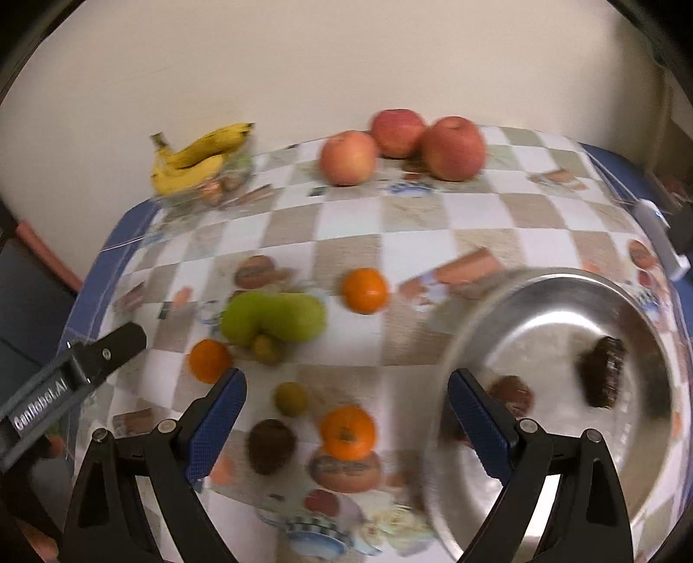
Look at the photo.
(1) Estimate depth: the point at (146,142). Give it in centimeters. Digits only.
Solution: 37.7
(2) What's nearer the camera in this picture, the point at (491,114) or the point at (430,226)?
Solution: point at (430,226)
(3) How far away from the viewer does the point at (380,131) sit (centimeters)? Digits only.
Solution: 29.0
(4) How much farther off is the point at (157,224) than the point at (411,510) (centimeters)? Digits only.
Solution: 27.9
